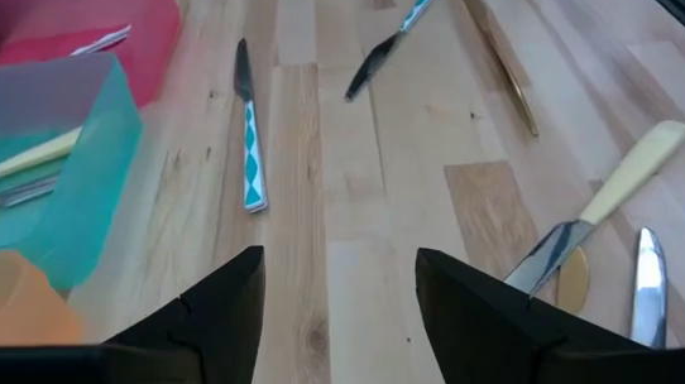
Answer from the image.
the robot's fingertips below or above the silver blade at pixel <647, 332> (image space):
Above.
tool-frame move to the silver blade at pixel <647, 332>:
Right 164 mm, down 81 mm, forward 72 mm.
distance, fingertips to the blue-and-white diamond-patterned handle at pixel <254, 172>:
199 mm.
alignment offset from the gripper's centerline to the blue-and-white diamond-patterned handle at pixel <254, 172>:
Left 46 mm, down 33 mm.
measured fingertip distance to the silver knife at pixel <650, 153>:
268 mm.
